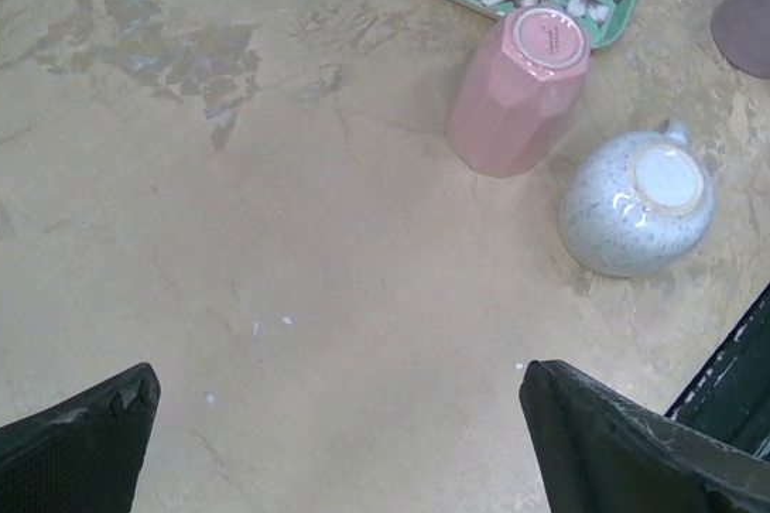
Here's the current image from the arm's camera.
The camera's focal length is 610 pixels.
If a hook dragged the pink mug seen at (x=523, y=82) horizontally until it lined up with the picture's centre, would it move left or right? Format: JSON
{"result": "left"}
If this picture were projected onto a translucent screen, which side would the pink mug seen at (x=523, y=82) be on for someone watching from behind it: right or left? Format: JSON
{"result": "left"}
